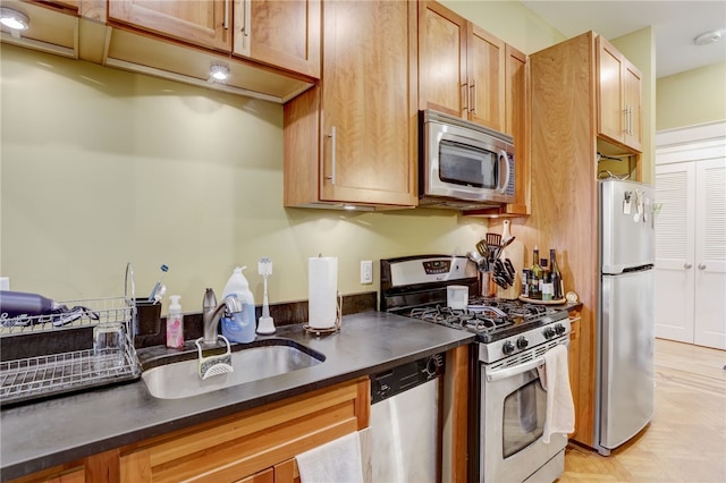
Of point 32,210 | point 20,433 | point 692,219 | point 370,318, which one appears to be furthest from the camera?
point 692,219

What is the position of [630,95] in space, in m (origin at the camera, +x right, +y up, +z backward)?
(1.83, 1.00, -2.63)

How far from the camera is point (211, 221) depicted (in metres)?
1.51

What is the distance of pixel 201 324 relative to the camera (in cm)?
147

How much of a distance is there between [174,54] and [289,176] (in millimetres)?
600

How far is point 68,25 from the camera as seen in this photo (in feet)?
3.51

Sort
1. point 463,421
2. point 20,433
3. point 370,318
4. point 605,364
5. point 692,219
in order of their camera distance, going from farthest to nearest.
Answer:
point 692,219, point 605,364, point 370,318, point 463,421, point 20,433

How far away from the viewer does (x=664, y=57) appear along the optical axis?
3777 millimetres

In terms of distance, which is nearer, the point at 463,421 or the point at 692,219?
the point at 463,421

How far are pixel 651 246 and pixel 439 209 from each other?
149 centimetres

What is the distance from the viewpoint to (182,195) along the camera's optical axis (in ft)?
4.75

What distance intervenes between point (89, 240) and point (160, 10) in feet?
2.48

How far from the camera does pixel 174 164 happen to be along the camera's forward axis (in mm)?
1431

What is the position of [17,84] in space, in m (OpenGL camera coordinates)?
(-1.04, 0.47, -1.16)

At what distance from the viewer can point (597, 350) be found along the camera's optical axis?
222 cm

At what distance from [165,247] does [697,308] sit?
530 cm

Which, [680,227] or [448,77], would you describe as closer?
[448,77]

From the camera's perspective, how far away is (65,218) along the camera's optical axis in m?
1.23

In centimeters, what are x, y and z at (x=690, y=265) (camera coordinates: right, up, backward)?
(362, -27, -424)

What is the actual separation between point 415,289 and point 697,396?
275cm

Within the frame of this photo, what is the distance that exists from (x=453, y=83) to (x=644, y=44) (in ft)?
7.66

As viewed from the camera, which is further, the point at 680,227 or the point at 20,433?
the point at 680,227

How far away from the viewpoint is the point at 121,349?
1211mm
